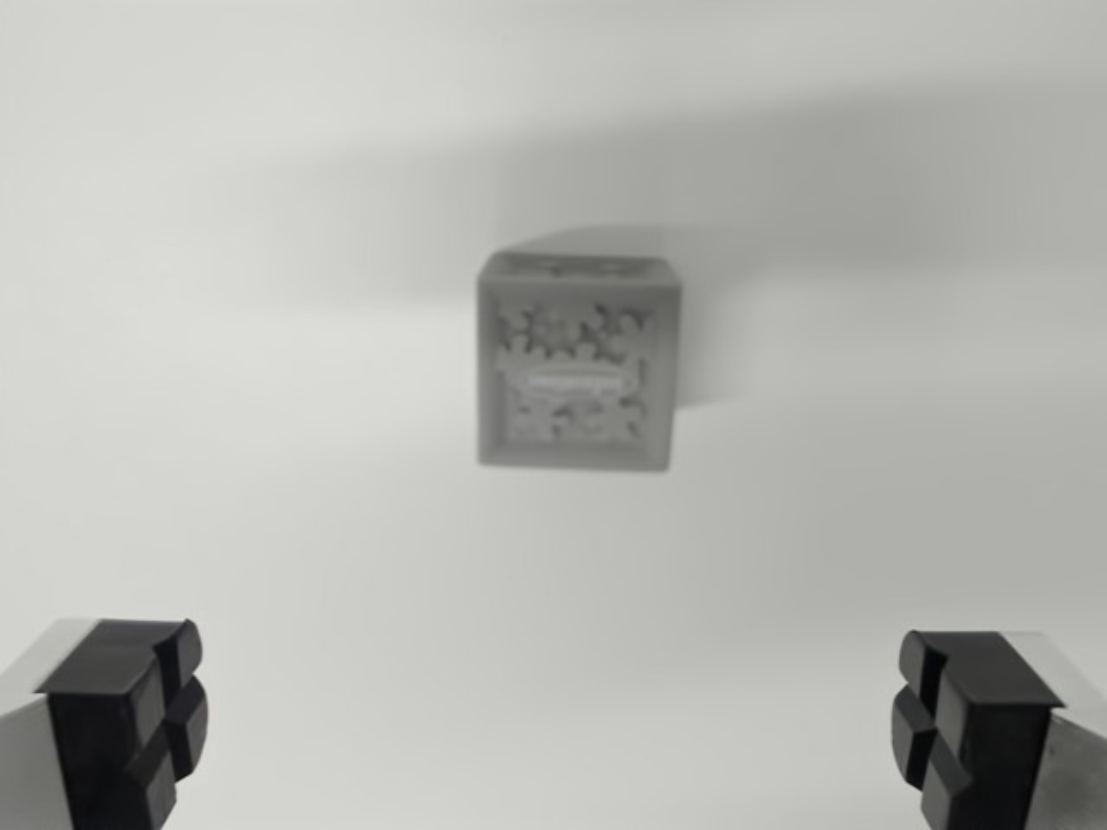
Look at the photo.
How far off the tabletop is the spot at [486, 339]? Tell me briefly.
The spot at [486, 339] is 0.051 m above the tabletop.
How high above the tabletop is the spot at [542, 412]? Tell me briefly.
Relative to the tabletop, the height of the spot at [542, 412] is 0.050 m.
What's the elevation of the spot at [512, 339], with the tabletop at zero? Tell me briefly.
Relative to the tabletop, the height of the spot at [512, 339] is 0.049 m.
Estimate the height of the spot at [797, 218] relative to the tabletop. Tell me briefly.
Relative to the tabletop, the height of the spot at [797, 218] is 0.000 m.
